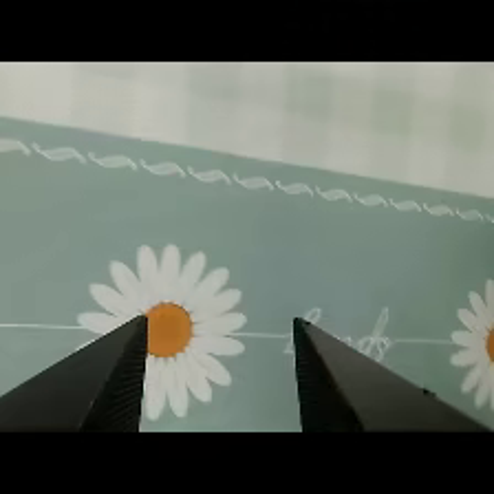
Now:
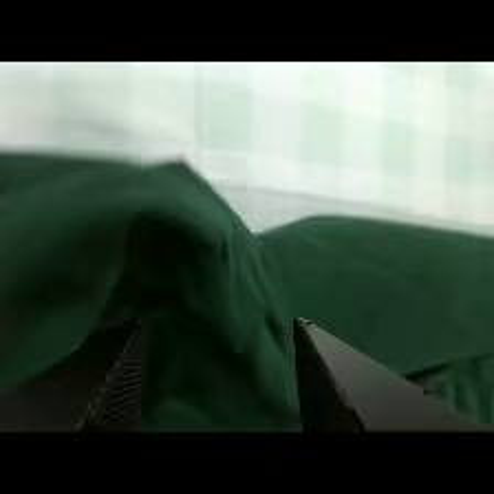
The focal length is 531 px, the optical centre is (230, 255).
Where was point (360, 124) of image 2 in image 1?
out of view
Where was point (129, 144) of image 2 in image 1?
out of view
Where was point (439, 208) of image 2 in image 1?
out of view
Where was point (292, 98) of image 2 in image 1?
out of view
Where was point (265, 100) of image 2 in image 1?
out of view
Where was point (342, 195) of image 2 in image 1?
out of view
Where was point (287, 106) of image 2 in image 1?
out of view
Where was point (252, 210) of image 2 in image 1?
out of view
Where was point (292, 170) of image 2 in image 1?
out of view
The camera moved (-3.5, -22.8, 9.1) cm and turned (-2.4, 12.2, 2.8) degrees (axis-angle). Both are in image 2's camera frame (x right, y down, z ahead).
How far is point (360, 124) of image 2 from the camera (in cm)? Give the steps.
Match in image 1: out of view, so can't triangulate
Depth ≈ 36.9 cm
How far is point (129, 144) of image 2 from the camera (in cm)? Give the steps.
Match in image 1: out of view, so can't triangulate
Depth ≈ 27.5 cm
